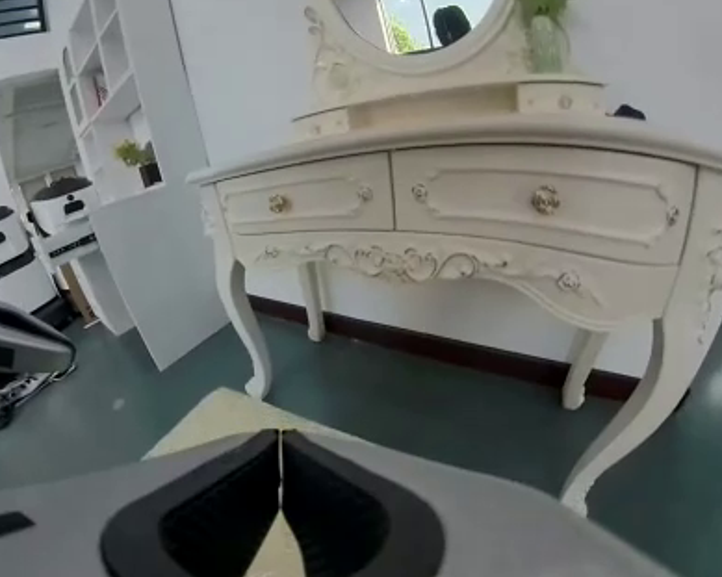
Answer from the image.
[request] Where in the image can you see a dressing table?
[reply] (498, 229)
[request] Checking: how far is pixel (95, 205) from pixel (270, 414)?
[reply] 90.5 in.
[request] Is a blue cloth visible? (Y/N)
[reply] N.
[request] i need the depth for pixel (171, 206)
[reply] 37.3 in.
